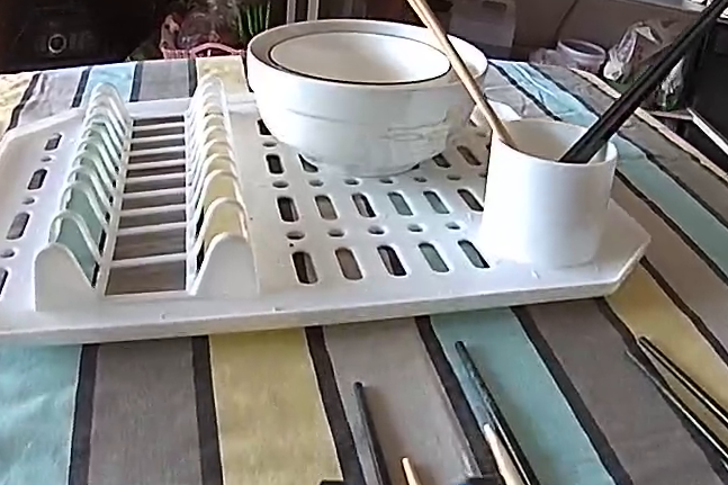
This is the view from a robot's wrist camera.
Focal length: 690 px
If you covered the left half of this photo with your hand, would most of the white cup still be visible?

Yes

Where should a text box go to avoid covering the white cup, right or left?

Left

